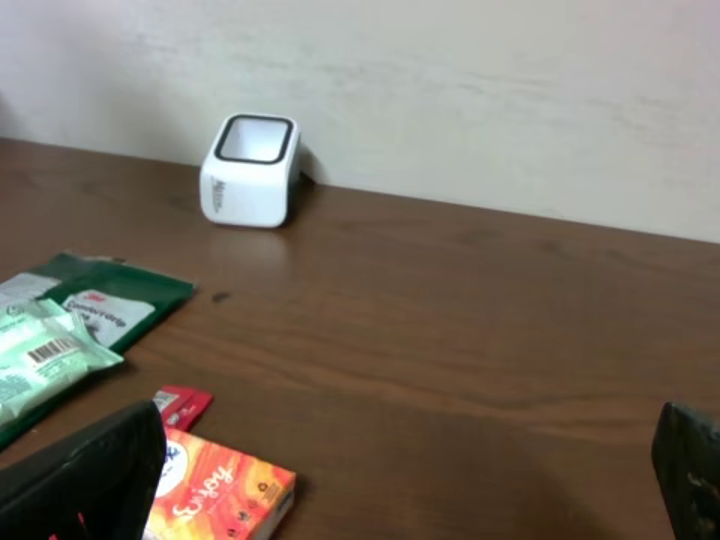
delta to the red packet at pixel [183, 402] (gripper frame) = left 14 centimetres / down 13 centimetres / forward 16 centimetres
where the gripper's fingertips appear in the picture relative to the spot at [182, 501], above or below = above
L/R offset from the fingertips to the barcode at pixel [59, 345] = left 21 centimetres
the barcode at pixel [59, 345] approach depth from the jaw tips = 17 centimetres
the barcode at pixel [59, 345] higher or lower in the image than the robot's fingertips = higher
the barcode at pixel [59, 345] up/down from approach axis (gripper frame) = down 9 centimetres
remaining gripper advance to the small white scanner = 41 centimetres
